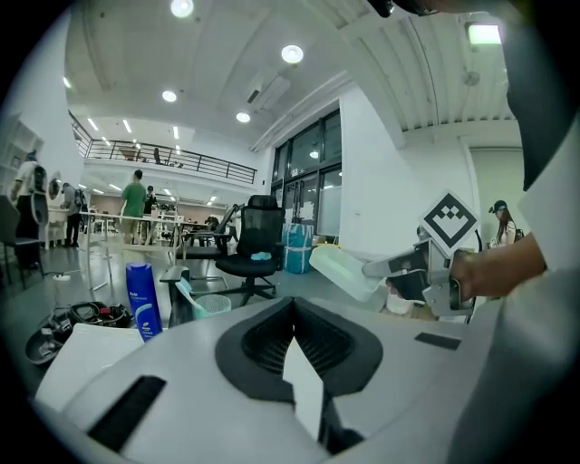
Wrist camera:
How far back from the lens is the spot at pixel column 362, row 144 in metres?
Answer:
2.28 m.
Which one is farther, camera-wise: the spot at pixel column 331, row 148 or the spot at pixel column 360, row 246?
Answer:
The spot at pixel column 331, row 148.
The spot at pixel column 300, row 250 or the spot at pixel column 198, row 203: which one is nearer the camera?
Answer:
The spot at pixel column 300, row 250.
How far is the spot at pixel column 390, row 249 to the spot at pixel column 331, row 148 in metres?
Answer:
3.05 m.
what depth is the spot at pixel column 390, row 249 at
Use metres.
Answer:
1.91 m.
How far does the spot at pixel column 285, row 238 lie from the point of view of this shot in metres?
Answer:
2.52 m.
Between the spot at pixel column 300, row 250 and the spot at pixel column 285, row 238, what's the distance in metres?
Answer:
0.39 m.
